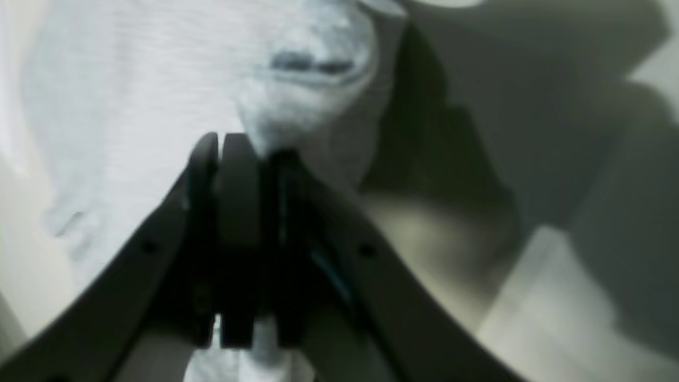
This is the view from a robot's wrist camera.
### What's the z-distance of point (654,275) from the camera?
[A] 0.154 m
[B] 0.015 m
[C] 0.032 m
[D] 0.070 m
[A]

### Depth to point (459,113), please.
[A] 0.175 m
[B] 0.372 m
[A]

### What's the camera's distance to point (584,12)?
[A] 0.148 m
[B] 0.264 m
[A]

